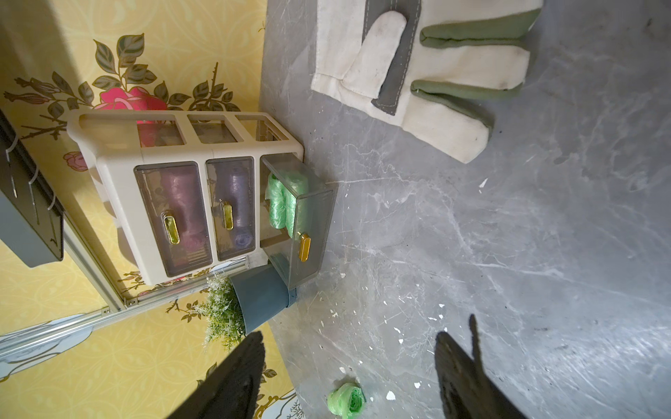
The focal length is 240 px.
### Treated as a south-up map, would the green roll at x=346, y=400 lie to the north of the gold handle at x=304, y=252?
yes

### In pixel coordinates with the origin at the top-left and y increasing downward, which has the smaller y value: the gold handle or the green roll?
the gold handle

